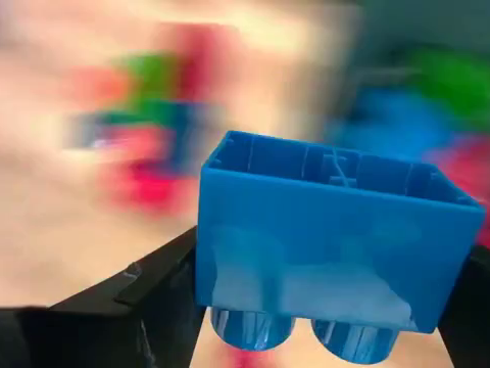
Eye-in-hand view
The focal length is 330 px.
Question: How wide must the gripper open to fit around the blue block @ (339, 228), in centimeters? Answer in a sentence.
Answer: A gripper closing on the blue block @ (339, 228) needs an opening of about 6.3 centimeters.

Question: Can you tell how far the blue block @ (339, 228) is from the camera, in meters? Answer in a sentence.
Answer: Measured from the camera, the blue block @ (339, 228) is 0.077 meters away.

